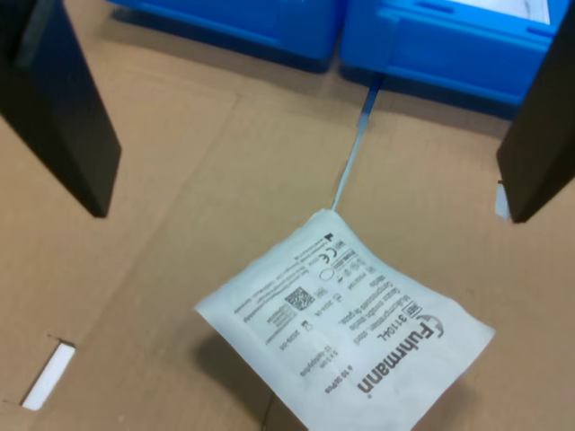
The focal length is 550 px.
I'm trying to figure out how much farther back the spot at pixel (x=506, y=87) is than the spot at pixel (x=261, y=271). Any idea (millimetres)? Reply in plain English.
It's 105 millimetres farther away.
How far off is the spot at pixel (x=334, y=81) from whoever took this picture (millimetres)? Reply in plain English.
Approximately 342 millimetres.
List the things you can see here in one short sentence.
There is a white printed packet on a brown cardboard surface, two blue bins at the top, and two dark gripper fingers.
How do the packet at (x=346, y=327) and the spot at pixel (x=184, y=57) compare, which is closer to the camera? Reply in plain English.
The packet at (x=346, y=327) is nearer the lens.
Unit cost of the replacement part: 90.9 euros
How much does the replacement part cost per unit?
90.9 euros
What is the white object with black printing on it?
a Fuhrmann medical packet
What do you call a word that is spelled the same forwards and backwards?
a palindrome
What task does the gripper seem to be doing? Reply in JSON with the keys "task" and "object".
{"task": "picking up", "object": "white packet"}
